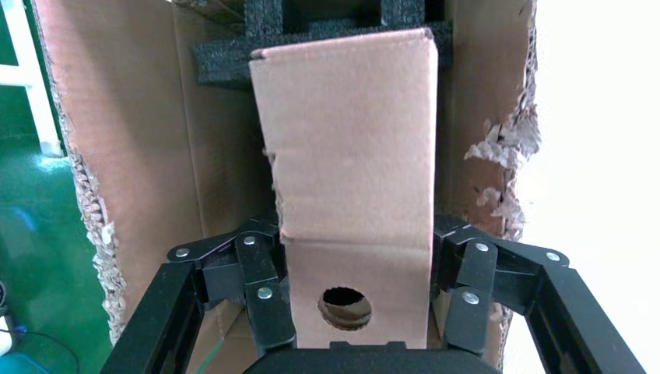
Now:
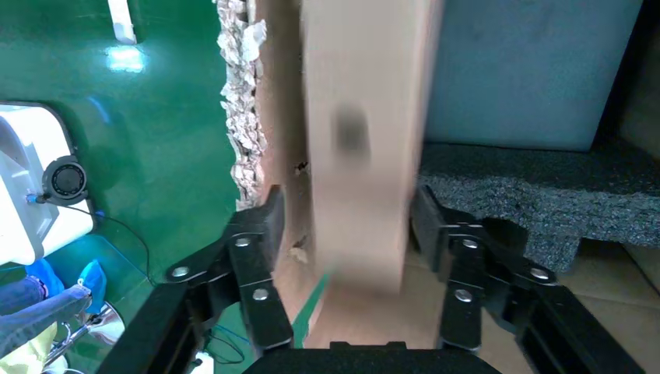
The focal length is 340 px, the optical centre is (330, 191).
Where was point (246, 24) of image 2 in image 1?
[103, 224]
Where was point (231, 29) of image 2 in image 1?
[95, 228]
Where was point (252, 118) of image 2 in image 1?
[115, 270]
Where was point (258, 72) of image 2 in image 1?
[115, 246]
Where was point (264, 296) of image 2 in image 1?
on the gripper
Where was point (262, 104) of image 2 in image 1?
[121, 261]
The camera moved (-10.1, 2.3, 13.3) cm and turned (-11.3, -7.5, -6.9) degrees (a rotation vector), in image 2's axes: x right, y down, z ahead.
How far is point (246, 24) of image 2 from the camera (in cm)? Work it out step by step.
Same point in image 1: (103, 224)
Lens distortion: small
Corrected for the turn = (103, 224) rotated by (11.3, 7.5, 6.9) degrees = (163, 134)
Shift in y = 134 - 24 = 110 px
Pixels from centre = 134 - 191 = -57 px
Depth = (focal length · move down - pixels from centre · move ahead) / shift = (340 · 2.3 - (-57) · 13.3) / 110 = (782 - (-758.1)) / 110 = 1540.1 / 110 = 14.0 cm
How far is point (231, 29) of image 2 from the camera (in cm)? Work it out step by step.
Same point in image 1: (95, 228)
Lens distortion: small
Corrected for the turn = (95, 228) rotated by (11.3, 7.5, 6.9) degrees = (156, 137)
Shift in y = 137 - 29 = 108 px
Pixels from centre = 137 - 191 = -54 px
Depth = (focal length · move down - pixels from centre · move ahead) / shift = (340 · 2.3 - (-54) · 13.3) / 108 = (782 - (-718.2)) / 108 = 1500.2 / 108 = 13.9 cm
